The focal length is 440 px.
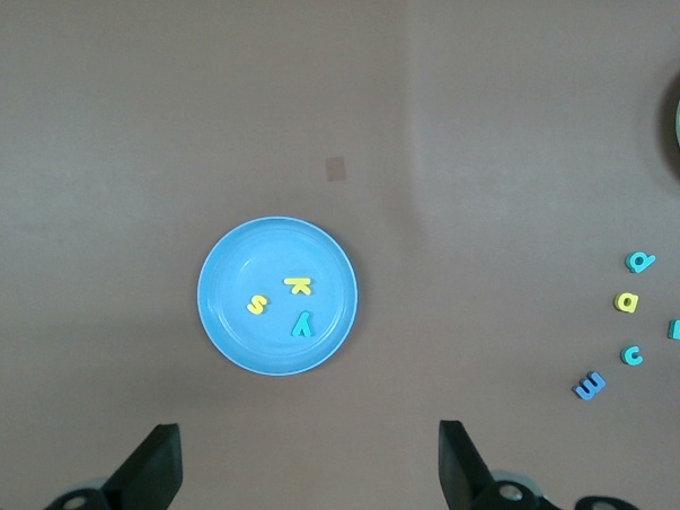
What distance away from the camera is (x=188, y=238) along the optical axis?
56.2 cm

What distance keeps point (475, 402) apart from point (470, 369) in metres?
0.04

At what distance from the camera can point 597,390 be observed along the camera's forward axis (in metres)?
0.57

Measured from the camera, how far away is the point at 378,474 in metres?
0.58

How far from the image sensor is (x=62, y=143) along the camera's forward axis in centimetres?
55.6

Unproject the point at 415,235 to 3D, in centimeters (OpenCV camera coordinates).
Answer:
(9.8, -2.5, 56.7)

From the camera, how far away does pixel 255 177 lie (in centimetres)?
56.1

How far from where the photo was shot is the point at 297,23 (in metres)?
0.56

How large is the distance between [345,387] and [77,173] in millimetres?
443

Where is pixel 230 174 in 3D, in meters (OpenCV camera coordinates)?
(-0.140, -0.103, 0.561)

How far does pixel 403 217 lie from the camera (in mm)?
566

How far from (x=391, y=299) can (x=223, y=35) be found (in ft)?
1.31

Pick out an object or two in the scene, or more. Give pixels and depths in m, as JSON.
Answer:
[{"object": "blue plate", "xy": [229, 330], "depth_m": 0.557}]

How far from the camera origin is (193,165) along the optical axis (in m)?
0.56

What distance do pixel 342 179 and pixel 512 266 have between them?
249mm
